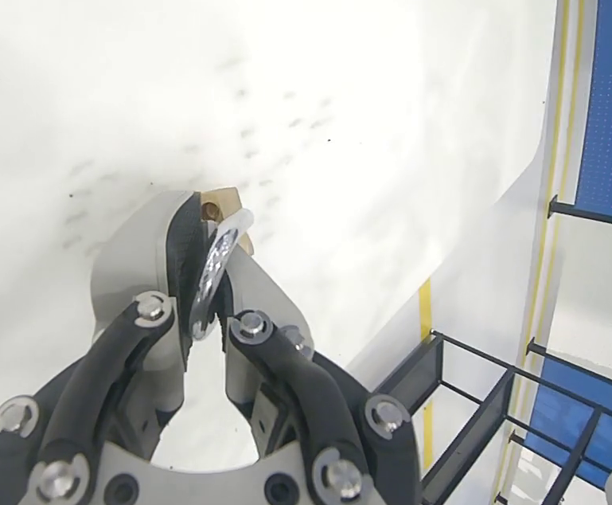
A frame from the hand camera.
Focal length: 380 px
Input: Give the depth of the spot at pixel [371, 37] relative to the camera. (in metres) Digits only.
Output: 0.213
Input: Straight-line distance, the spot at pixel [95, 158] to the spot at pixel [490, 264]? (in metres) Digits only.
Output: 3.040
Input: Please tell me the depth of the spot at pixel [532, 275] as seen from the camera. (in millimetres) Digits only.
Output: 3674
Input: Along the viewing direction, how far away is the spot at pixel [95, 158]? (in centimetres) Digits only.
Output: 12.3
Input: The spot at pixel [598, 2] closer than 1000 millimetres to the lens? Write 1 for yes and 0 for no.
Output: 0
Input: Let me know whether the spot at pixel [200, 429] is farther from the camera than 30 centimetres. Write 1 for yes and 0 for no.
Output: 0
